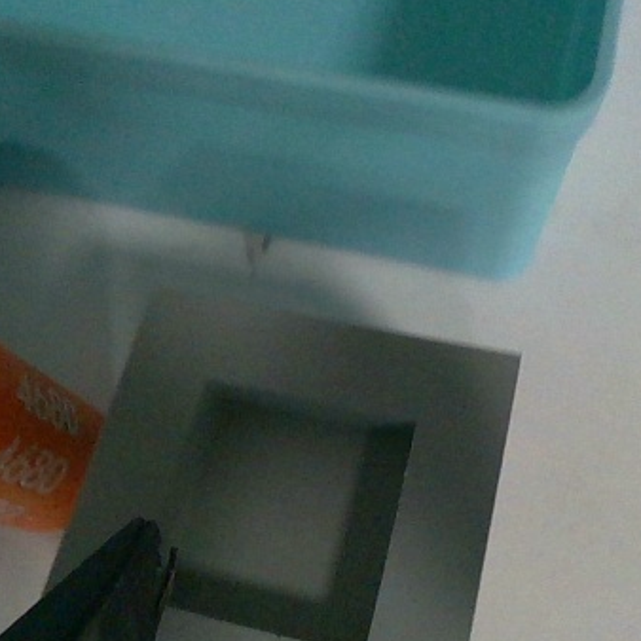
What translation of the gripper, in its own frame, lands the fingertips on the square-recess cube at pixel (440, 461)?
Right 0.6 centimetres, then down 2.7 centimetres, then forward 4.9 centimetres
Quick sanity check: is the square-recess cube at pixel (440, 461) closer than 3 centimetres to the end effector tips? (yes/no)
No
